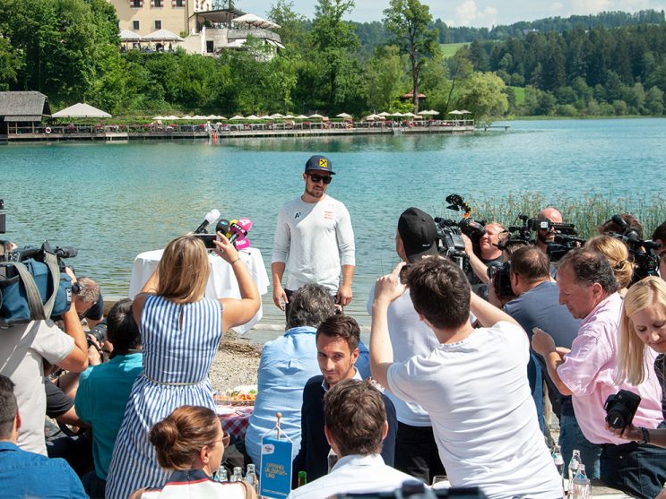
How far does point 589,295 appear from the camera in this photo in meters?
3.67

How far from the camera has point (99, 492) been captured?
12.0 ft

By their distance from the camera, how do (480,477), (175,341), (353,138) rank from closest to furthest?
(480,477) → (175,341) → (353,138)

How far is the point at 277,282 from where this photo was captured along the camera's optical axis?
613 cm

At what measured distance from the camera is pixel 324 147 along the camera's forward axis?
192 ft

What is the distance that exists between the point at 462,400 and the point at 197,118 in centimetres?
6859

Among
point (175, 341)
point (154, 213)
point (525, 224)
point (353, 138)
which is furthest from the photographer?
point (353, 138)

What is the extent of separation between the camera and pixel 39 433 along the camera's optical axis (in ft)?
11.1

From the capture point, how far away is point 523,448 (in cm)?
278

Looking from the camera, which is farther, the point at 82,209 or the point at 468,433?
the point at 82,209

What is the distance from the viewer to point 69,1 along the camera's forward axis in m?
74.4

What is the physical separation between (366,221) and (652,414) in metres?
18.3

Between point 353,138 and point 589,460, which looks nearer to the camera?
point 589,460

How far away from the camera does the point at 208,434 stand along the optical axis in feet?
9.18

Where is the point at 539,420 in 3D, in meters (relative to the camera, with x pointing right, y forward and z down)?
(0.95, 3.86, 0.79)

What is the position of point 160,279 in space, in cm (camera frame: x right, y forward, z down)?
(-72, 341, 12)

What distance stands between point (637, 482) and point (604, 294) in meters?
0.80

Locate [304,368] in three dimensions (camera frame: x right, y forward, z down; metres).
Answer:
(-0.13, 3.83, 0.55)

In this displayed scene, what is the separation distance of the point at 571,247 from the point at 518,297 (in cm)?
144

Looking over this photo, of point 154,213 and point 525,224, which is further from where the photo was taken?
point 154,213

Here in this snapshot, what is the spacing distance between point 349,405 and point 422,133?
73837 mm

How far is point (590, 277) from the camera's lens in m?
3.67

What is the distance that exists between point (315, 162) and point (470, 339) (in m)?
3.39
